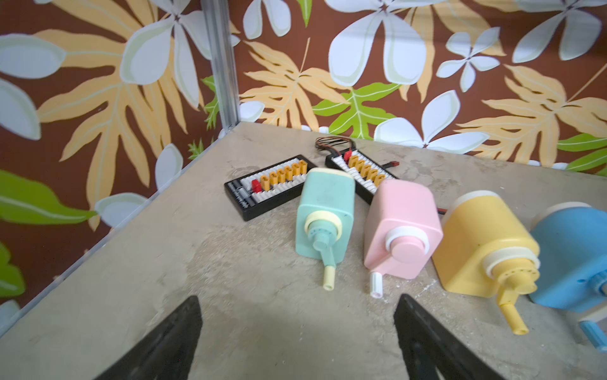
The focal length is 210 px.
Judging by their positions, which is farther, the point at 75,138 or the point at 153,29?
the point at 153,29

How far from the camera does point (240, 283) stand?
8.60 inches

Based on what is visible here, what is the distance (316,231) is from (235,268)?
10.4 cm

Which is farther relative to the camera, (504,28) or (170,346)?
(504,28)

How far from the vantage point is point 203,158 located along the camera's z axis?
1.268 feet

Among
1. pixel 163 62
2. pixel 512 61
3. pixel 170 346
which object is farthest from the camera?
pixel 512 61

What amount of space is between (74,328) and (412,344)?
0.265 meters

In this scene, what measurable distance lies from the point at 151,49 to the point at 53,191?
223mm

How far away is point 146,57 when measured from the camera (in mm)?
317

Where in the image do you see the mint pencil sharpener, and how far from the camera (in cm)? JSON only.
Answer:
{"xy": [323, 214], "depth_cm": 19.2}

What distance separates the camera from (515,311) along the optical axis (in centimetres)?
18.2

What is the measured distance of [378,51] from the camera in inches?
16.33

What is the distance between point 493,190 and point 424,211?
10.27 inches

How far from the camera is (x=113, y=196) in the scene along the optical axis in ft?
0.995

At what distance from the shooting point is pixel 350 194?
208 millimetres

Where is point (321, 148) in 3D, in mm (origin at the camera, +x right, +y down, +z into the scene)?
(37, -63, 380)

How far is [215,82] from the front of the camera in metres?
0.489

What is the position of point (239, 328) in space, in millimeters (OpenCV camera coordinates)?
(-54, 117, 188)
